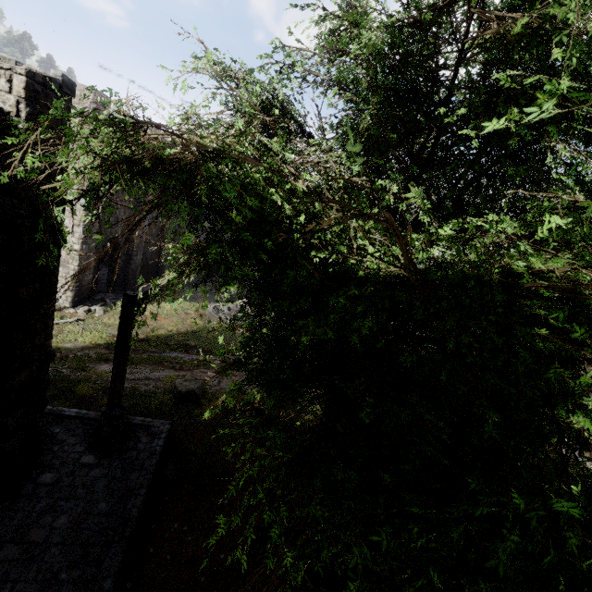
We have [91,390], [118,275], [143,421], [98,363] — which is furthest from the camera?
[118,275]

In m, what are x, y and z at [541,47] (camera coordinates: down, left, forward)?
(-2.19, -2.16, 2.61)

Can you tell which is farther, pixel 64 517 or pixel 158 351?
pixel 158 351

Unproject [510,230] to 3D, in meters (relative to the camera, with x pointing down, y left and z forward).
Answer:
(-0.40, -1.33, 1.83)

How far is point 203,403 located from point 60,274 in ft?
42.3

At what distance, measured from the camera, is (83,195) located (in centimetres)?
338

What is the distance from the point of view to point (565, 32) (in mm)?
2258

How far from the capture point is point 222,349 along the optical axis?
3148 mm

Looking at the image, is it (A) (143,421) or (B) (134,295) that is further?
(A) (143,421)

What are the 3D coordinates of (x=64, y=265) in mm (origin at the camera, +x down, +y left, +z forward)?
(-1853, 13858, 17703)

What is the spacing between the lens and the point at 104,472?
8.08 meters

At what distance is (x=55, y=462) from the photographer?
26.1 feet

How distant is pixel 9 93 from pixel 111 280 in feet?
63.4

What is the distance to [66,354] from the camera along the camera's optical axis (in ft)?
44.8

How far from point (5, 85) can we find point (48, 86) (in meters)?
0.68

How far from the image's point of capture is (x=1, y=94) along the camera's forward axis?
4.88m

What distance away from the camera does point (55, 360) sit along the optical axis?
1304 cm

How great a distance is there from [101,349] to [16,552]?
9.71 m

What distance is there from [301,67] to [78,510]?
10731 millimetres

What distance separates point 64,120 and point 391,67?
6346 millimetres

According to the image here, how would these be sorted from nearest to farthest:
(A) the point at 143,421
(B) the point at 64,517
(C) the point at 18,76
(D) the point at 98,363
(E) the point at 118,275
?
(C) the point at 18,76 < (B) the point at 64,517 < (A) the point at 143,421 < (D) the point at 98,363 < (E) the point at 118,275

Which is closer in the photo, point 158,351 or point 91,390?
point 91,390

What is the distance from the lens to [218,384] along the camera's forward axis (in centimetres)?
1436
